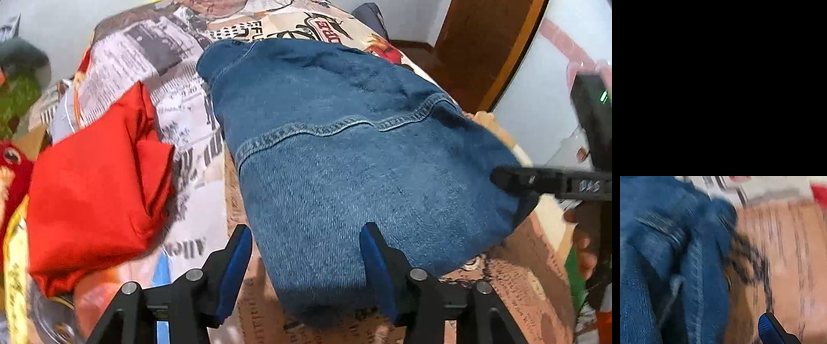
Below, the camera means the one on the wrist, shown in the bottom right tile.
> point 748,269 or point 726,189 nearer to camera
Point 748,269.
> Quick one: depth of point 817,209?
0.238 metres.
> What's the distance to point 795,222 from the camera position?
0.230 metres.
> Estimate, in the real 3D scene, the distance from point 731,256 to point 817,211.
0.140 metres.
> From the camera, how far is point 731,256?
0.225 metres.
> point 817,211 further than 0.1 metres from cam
Yep.
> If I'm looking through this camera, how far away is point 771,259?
0.218 metres.
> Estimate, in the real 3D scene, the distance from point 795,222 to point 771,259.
0.063 metres.
